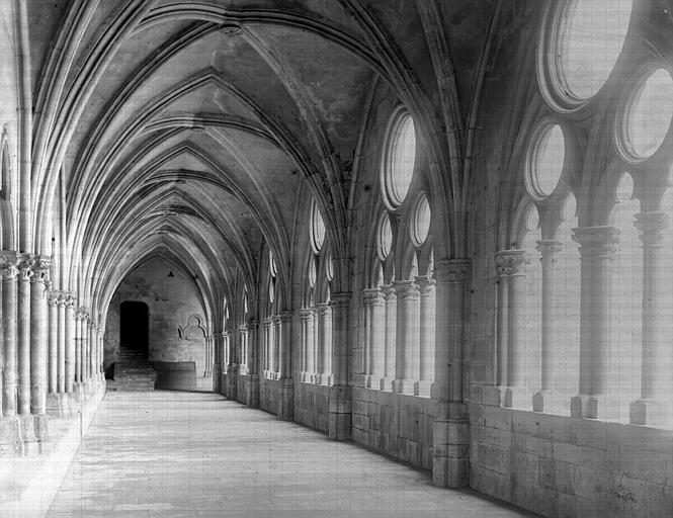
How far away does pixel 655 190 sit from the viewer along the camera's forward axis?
305 inches

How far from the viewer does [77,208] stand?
18938 mm

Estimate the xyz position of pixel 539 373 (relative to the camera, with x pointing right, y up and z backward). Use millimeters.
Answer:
(2362, -1334, -10547)

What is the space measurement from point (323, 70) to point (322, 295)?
6.52m

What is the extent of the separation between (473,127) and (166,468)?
6.45 meters

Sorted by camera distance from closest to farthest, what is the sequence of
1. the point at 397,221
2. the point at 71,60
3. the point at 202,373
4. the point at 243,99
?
the point at 71,60, the point at 397,221, the point at 243,99, the point at 202,373

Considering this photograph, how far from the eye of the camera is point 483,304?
11.4 metres

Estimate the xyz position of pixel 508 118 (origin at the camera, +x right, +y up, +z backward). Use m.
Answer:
(2.04, 1.66, -10.76)

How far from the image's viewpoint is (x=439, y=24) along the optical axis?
11625mm

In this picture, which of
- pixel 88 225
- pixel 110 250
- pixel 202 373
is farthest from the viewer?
pixel 202 373

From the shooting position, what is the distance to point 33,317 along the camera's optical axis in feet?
41.5

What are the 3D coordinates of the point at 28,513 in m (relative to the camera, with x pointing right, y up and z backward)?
(-2.68, -2.22, -7.92)

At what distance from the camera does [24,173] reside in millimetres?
12523

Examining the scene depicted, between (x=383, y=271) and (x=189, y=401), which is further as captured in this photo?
(x=189, y=401)

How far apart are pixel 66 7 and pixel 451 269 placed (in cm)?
593

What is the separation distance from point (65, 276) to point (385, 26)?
9901 mm

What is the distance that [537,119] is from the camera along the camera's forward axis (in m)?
10.1

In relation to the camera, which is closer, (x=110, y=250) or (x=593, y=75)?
(x=593, y=75)

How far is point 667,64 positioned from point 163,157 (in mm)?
17465

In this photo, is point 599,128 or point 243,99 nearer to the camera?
point 599,128

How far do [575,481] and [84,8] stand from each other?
8.08 meters

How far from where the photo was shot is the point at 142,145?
2192 cm

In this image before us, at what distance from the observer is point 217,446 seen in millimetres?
16156
